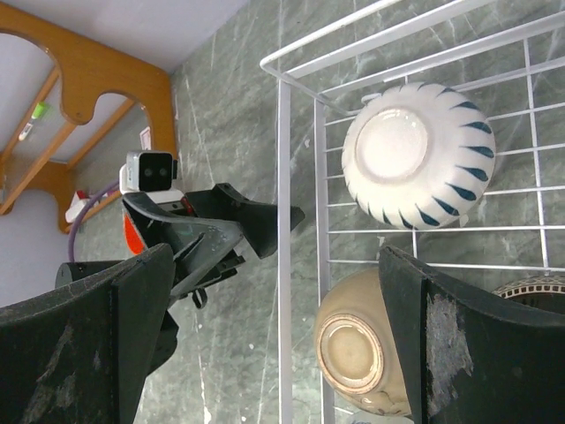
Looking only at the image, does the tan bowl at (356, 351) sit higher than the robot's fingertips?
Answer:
Nope.
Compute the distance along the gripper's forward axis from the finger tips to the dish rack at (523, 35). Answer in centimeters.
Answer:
Still 15.9 centimeters.
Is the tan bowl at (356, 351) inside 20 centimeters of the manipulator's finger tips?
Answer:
Yep.
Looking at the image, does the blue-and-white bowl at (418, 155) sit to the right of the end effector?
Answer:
Yep.
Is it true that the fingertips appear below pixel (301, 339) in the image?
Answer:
Nope.
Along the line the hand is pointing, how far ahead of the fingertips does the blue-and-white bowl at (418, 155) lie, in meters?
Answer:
0.087 meters or so.
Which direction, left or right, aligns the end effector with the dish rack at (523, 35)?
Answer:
The answer is right.
